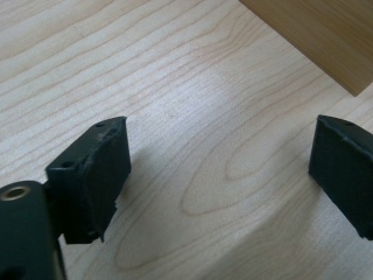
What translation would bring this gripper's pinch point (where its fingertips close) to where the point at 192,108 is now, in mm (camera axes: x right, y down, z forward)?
(-9, -10, 5)

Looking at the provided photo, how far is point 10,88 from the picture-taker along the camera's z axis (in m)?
0.121

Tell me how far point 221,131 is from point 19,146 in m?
0.085

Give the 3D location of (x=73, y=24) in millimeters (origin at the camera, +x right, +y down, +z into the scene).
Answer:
(-59, -60, 135)

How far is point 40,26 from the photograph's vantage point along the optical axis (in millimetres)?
136

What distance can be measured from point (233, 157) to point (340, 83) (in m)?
0.062

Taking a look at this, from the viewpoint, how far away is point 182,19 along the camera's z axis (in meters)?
0.133

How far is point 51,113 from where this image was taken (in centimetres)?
11.5

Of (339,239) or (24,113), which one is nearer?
(339,239)

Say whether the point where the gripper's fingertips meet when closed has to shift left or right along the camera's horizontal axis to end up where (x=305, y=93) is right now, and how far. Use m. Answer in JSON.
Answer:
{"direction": "right", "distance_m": 0.042}

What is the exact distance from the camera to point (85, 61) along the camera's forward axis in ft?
0.411

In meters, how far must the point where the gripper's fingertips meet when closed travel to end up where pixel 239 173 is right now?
0.021

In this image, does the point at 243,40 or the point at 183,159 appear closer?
the point at 183,159

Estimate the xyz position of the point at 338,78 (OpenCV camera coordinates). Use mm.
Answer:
(70, -28, 111)

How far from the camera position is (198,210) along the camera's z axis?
95 millimetres

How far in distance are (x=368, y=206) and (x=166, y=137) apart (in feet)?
0.242

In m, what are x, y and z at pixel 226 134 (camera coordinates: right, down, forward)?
(0.017, -0.002, 0.106)

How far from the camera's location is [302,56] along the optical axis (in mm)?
120

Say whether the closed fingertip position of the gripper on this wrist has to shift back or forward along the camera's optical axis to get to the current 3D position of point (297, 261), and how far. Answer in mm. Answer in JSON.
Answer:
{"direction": "back", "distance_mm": 21}

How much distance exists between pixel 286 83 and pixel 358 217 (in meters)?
0.067

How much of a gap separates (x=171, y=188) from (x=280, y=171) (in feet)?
0.143

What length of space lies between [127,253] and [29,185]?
0.140 feet

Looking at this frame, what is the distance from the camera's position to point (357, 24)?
9.0cm

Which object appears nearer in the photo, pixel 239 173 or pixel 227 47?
pixel 239 173

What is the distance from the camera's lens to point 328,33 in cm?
10.3
